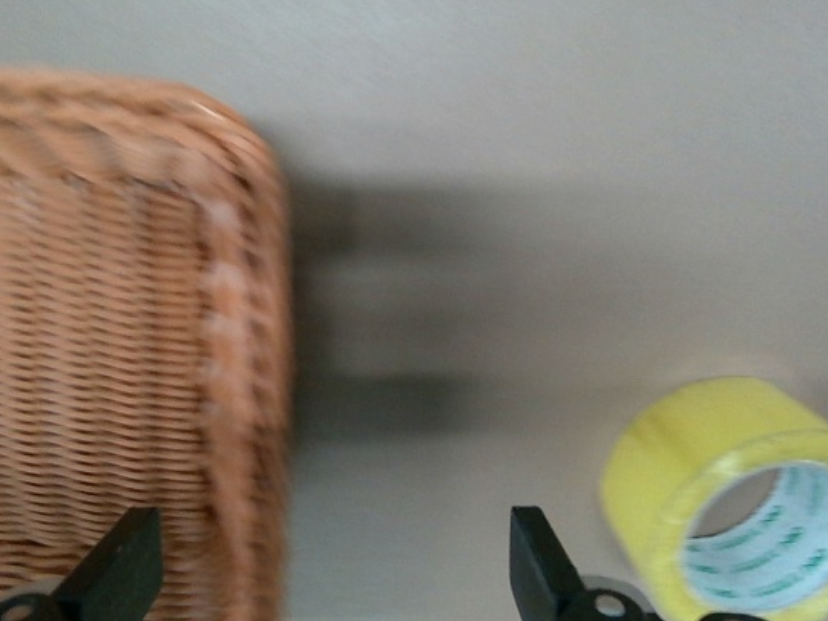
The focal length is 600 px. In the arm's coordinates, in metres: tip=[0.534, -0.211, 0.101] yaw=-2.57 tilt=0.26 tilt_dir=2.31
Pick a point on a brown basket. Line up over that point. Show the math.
Brown basket: at (85, 342)
Where the gripper would land: (339, 357)
Error right in the image ≈ -0.105 m
Error up in the image ≈ 0.014 m
Image right, in the arm's axes = (cos(yaw), sin(yaw)) = (cos(-2.57), sin(-2.57)) = (-0.841, -0.541)
Image up, in the arm's axes = (-sin(yaw), cos(yaw)) = (0.541, -0.841)
Move = error right * image right + error up * image up = -0.105 * (-0.841, -0.541) + 0.014 * (0.541, -0.841) = (0.096, 0.045) m
New position = tip + move = (0.534, -0.211) + (0.096, 0.045) = (0.630, -0.166) m
Length of the move = sqrt(0.096^2 + 0.045^2) = 0.106 m
Already lined up (within 0.02 m)? 0.106 >= 0.02, so no
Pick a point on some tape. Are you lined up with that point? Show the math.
Tape: at (784, 565)
Where the gripper would land: (339, 357)
Error right in the image ≈ 0.214 m
Error up in the image ≈ -0.113 m
Image right, in the arm's axes = (cos(yaw), sin(yaw)) = (cos(-2.57), sin(-2.57)) = (-0.841, -0.541)
Image up, in the arm's axes = (-sin(yaw), cos(yaw)) = (0.541, -0.841)
Move = error right * image right + error up * image up = 0.214 * (-0.841, -0.541) + (-0.113) * (0.541, -0.841) = (-0.241, -0.021) m
New position = tip + move = (0.534, -0.211) + (-0.241, -0.021) = (0.293, -0.232) m
Length of the move = sqrt((-0.241)^2 + (-0.021)^2) = 0.242 m
Lined up (within 0.02 m)? 0.242 >= 0.02, so no
